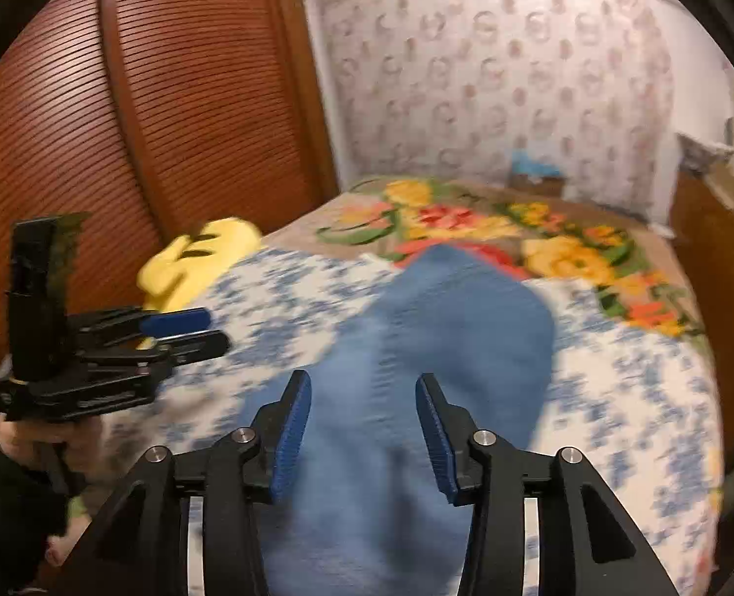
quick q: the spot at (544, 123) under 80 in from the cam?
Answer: yes
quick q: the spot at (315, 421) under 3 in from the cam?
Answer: no
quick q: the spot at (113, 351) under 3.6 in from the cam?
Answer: no
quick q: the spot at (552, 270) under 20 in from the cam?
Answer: no
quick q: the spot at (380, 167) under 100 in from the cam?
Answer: yes
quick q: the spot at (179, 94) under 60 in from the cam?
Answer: yes
